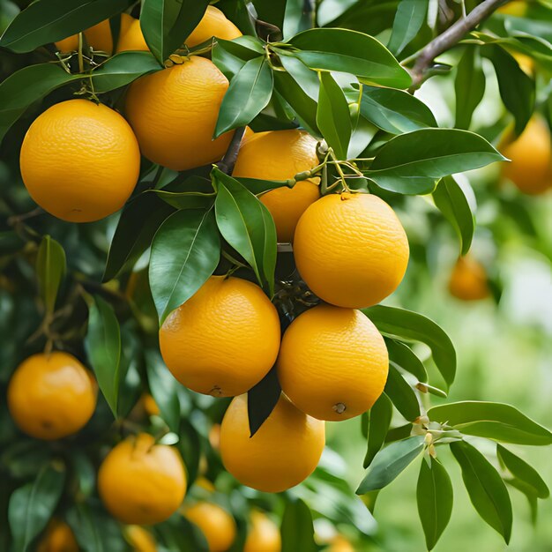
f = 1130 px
Euclidean distance the dark green leaf near (105, 350) to the glossy leaf near (350, 55) = 28.0cm
estimated 3D distance, point (204, 272) to the orange near (79, 160) = 10.2cm
more distant: the green leaf near (428, 159) or the dark green leaf near (105, 350) = The dark green leaf
